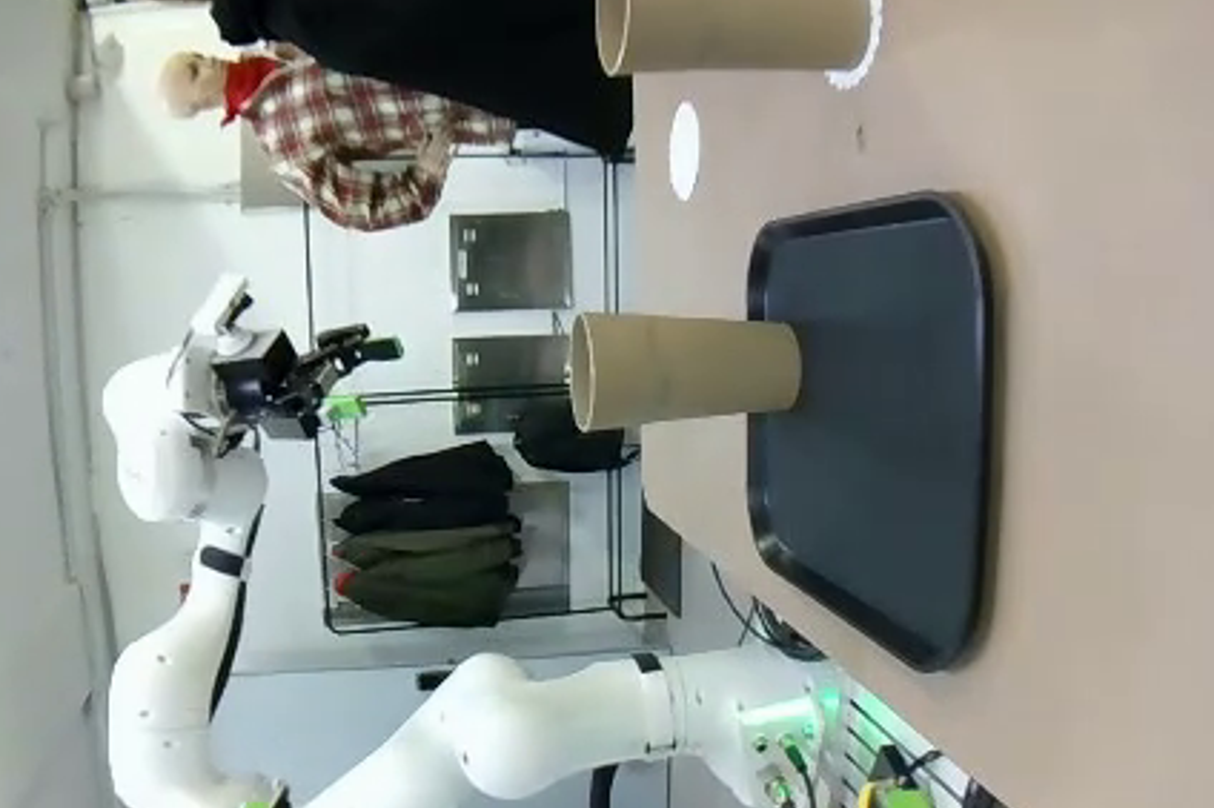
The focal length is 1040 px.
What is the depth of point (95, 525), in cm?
437.9
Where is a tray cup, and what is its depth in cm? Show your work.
Pixel: (685, 371)
Edges: (684, 319), (684, 419)
Size in the image = 419 - 319 = 100 px
Real size ≈ 6.9 cm
Depth = focal length × real size / size in the image = 1040 × 6.9 / 100 = 71.8 cm
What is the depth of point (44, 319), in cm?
382.0
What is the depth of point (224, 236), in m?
4.215
